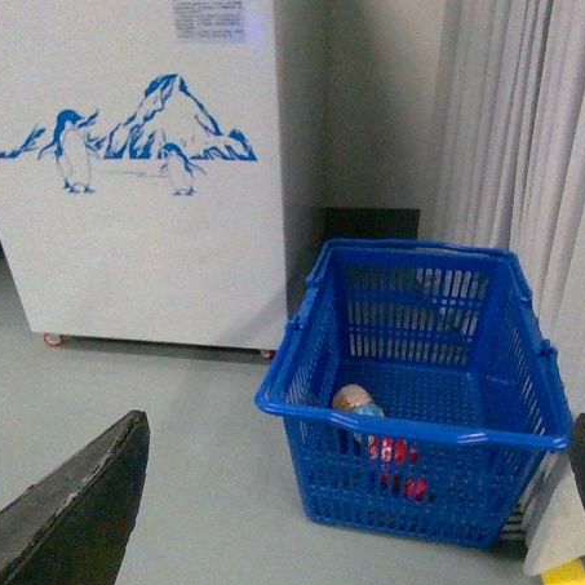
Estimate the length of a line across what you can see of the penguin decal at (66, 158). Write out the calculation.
Real size ≈ 12.4 cm
Edge pixels: (64, 188), (70, 110)
Size in the image = √((70 − 64)² + (188 − 110)²) = 78 px
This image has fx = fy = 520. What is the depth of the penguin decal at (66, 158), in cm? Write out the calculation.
Depth = focal length × real size ÷ size in the image = 520 × 12.4 ÷ 78 = 82.7 cm
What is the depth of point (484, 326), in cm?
86.1
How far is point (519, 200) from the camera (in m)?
0.749
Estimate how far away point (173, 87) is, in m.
0.721
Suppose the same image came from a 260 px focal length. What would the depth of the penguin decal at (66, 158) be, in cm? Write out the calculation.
Depth = focal length × real size ÷ size in the image = 260 × 12.4 ÷ 78 = 41.3 cm
